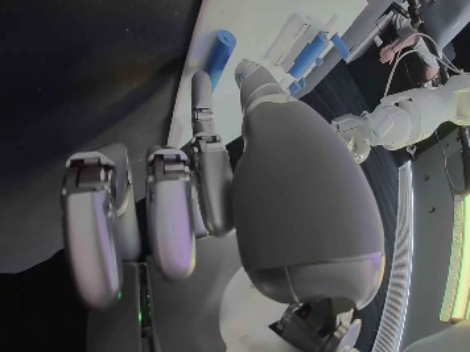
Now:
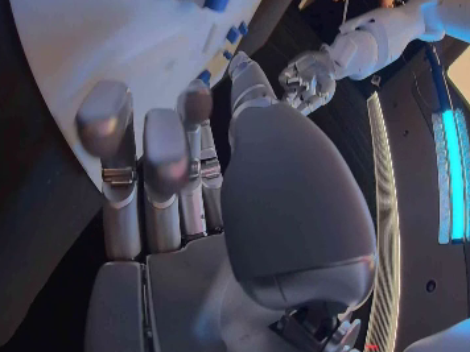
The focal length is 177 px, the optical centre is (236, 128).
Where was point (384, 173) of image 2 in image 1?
[404, 245]
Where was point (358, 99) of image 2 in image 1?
[391, 166]
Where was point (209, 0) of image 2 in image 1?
[292, 70]
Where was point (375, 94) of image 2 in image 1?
[408, 163]
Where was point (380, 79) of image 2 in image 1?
[415, 150]
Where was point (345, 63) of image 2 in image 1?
[381, 134]
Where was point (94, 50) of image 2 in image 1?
[216, 84]
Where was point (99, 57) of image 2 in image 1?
[216, 89]
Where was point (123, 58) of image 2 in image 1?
[227, 93]
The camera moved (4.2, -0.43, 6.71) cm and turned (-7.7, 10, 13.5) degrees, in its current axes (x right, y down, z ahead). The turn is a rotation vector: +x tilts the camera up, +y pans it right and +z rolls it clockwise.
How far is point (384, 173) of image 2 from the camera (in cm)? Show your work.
Same point in image 1: (404, 245)
Lens distortion: too large to triangulate
Depth ~ 165.0 cm
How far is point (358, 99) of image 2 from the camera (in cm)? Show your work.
Same point in image 1: (391, 166)
Lens distortion: too large to triangulate
Depth ~ 224.1 cm
